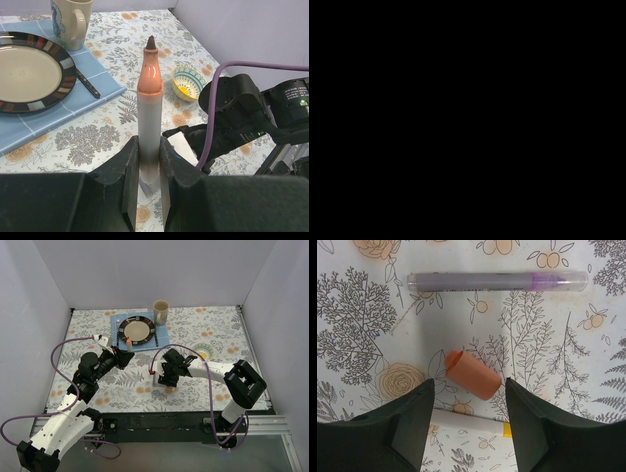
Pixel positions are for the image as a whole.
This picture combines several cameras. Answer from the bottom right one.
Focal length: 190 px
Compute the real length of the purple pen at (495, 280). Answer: It comes to about 12.9 cm.
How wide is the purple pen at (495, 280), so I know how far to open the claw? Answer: I'd estimate 1.1 cm.
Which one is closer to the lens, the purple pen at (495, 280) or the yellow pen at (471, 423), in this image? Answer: The purple pen is the nearer one.
